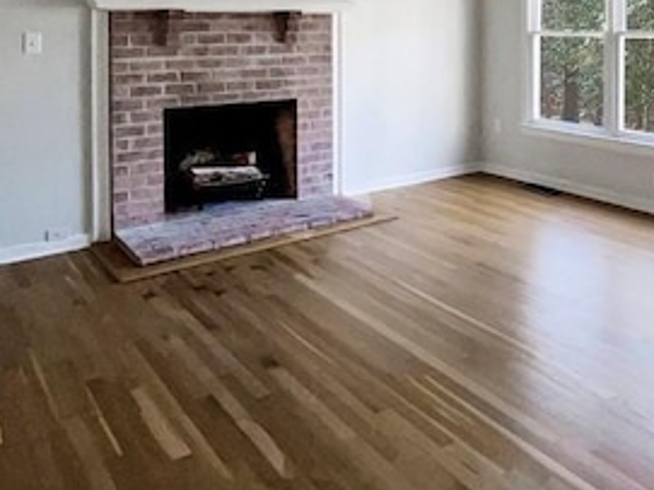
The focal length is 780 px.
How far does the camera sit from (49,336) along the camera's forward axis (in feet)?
12.6

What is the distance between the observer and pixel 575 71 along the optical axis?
6.08m

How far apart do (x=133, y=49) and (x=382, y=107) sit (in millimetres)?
2072

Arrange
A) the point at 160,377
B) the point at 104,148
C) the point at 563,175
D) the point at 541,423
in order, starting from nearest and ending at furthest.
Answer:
the point at 541,423, the point at 160,377, the point at 104,148, the point at 563,175

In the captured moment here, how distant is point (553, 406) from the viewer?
9.26ft

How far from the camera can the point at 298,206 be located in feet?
18.9

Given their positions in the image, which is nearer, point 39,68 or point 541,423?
point 541,423

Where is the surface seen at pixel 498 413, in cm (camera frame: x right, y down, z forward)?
(63, 61, 280)

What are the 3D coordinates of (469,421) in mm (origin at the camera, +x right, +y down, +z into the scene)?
(514, 623, 2772)

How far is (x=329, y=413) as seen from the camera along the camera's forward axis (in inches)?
115

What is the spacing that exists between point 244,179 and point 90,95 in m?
1.24

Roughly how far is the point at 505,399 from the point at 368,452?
61 centimetres

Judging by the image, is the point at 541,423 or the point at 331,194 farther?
the point at 331,194

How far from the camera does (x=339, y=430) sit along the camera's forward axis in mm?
2785

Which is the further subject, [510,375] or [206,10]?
[206,10]

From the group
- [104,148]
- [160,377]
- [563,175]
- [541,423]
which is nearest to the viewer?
[541,423]

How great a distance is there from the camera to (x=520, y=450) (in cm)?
256

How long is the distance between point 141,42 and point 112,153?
2.40 feet

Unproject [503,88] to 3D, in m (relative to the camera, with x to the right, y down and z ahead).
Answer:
(1.57, -1.39, 6.72)

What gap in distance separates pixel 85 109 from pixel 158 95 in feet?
1.46

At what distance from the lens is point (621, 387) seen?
9.57ft

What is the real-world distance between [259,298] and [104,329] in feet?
2.43

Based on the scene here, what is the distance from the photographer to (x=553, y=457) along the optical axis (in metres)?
2.49
